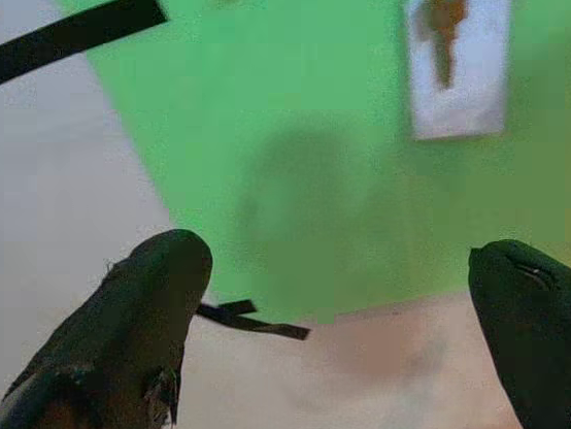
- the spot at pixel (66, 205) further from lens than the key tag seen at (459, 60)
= Yes
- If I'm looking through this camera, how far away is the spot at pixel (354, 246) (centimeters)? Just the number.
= 29.8
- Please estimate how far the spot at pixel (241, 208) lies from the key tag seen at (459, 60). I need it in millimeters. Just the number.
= 157
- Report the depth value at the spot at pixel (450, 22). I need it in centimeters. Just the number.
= 20.5
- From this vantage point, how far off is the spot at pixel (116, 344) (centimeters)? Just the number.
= 6.2
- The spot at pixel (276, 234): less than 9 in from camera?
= No
